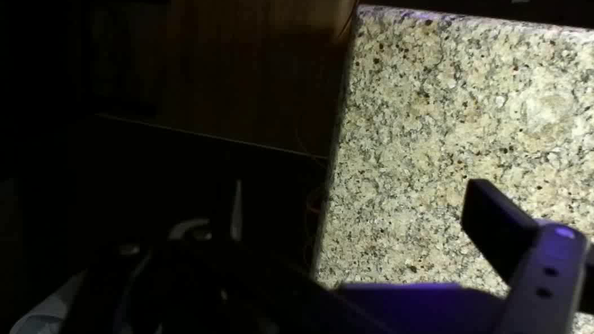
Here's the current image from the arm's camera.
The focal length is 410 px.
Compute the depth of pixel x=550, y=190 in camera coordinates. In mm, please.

approx. 495 mm

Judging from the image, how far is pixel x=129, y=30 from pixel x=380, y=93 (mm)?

approx. 1266 mm

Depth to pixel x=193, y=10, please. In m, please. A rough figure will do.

approx. 1.39 m

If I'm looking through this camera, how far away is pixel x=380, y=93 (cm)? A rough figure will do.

approx. 50 cm

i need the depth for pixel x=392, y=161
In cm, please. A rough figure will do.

approx. 52 cm

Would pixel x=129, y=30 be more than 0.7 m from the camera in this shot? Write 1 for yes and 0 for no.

1

